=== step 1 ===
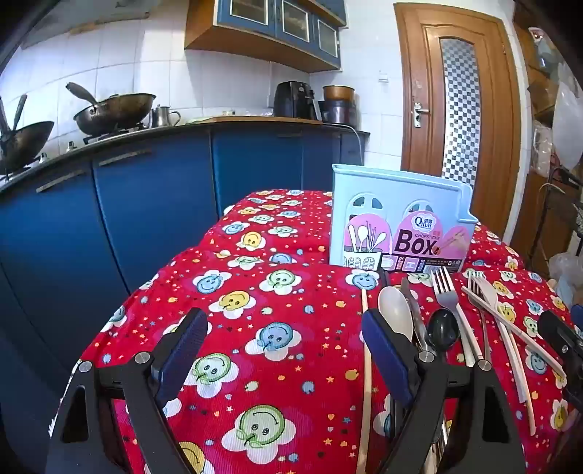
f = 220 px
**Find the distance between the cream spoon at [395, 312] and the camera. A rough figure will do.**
About 16 cm.

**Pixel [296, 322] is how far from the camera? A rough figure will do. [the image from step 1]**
About 18 cm.

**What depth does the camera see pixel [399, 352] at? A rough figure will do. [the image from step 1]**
About 7 cm.

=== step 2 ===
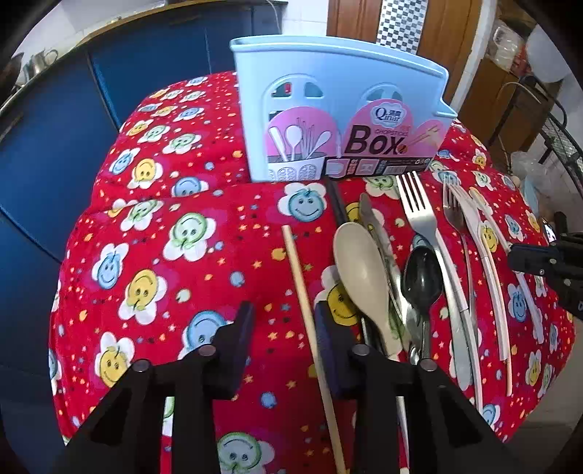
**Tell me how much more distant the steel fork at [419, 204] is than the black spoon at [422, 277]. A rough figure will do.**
About 3 cm.

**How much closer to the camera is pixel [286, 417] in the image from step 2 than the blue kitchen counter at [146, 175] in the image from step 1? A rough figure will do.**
41 cm.

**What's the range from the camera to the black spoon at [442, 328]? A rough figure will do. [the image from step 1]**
About 14 cm.

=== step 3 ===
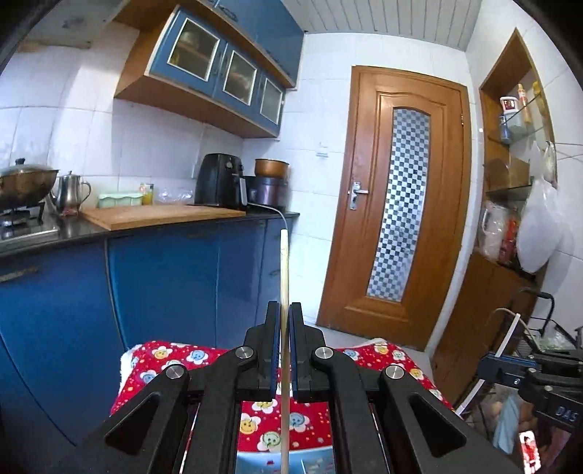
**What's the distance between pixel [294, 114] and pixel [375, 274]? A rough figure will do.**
About 127 cm.

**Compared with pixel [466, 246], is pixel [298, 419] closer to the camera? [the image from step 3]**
Yes.

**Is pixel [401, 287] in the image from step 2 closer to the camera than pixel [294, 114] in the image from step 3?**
Yes.

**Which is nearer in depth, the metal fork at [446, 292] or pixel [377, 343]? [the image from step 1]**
Pixel [377, 343].

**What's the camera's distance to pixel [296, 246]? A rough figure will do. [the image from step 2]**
About 15 cm.

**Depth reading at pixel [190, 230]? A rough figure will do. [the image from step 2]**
About 15 cm.

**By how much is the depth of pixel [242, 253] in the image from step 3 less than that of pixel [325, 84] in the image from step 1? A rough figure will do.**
39 cm.

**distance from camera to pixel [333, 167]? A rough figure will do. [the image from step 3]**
About 140 cm.

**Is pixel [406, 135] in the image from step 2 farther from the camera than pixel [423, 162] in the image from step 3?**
No.

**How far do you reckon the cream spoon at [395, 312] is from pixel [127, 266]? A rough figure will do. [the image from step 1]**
About 68 cm.

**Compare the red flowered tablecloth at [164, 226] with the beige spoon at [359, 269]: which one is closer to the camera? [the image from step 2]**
The beige spoon.

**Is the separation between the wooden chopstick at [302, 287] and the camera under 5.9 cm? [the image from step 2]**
No.

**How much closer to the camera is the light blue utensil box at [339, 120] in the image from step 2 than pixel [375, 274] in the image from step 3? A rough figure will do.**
128 cm.

